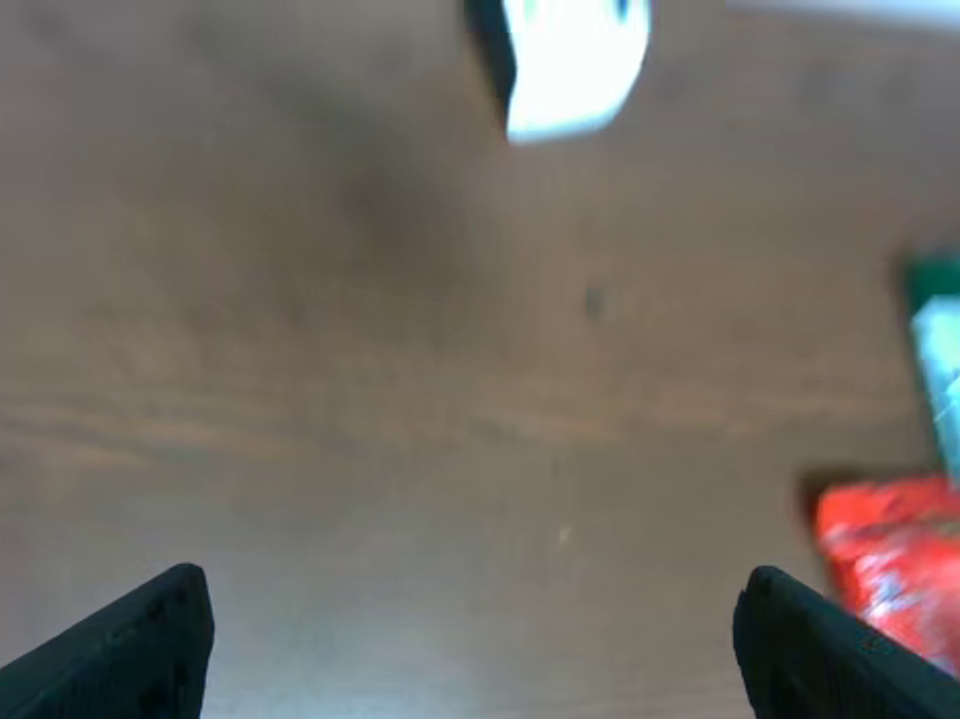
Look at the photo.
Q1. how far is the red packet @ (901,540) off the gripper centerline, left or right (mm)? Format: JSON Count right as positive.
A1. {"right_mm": 258}

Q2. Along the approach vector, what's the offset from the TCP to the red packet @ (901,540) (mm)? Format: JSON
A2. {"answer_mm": 237}

